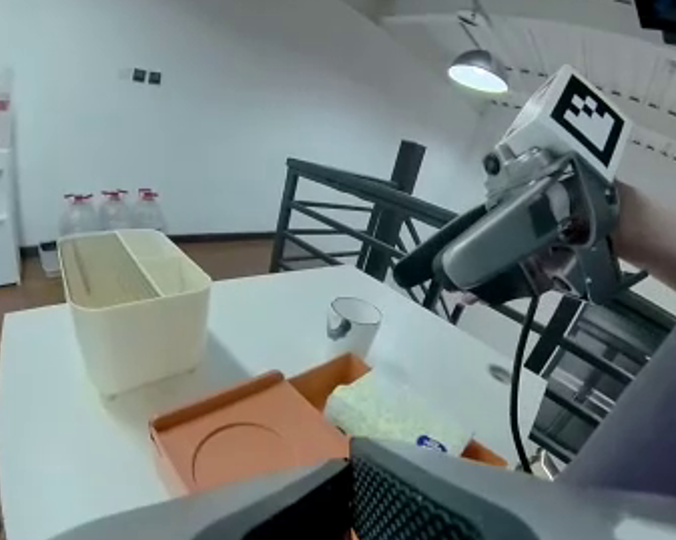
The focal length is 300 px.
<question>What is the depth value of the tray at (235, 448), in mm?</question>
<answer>Around 213 millimeters.</answer>
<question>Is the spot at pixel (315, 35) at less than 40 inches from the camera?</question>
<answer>No.</answer>
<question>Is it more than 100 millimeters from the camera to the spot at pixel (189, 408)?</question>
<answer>Yes.</answer>
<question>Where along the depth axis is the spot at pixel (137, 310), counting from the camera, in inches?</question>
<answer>10.3 inches or so.</answer>
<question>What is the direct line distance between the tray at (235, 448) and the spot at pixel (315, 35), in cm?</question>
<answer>Best guess: 331.5 centimeters.</answer>
